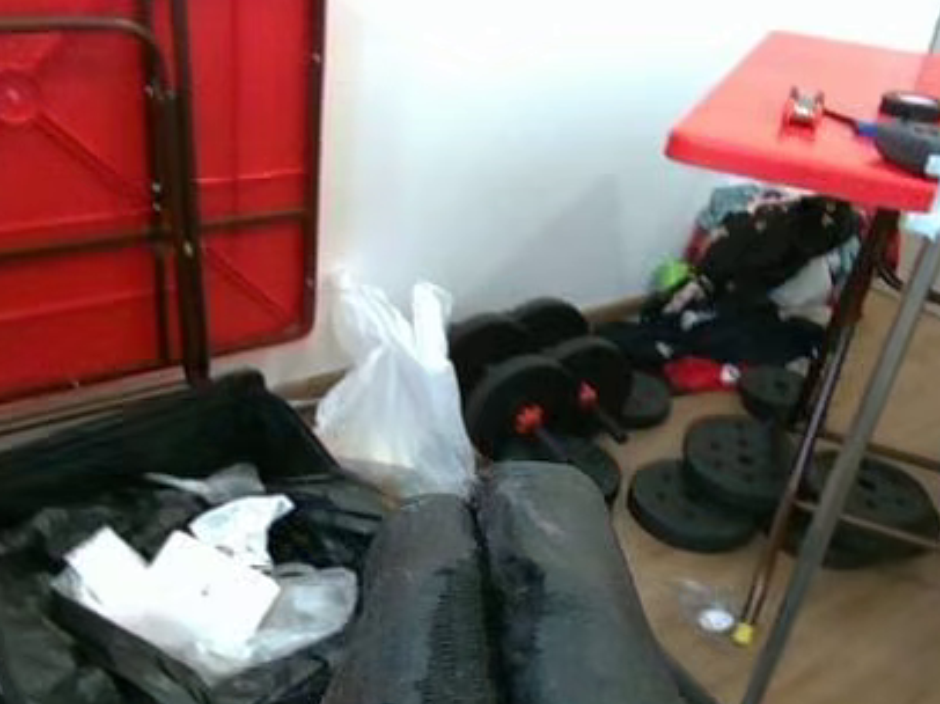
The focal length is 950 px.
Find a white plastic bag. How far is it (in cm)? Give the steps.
Position in the image: (390, 420)
Edge pixels: (395, 309), (395, 492)
Apparent size = 492 − 309 = 183 px
Actual size ≈ 29.8 cm
Distance from the camera = focal length × actual size / apparent size = 950 × 29.8 / 183 = 154.7 cm
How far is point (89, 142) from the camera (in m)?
1.24
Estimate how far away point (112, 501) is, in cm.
113.9
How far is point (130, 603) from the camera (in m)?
1.04
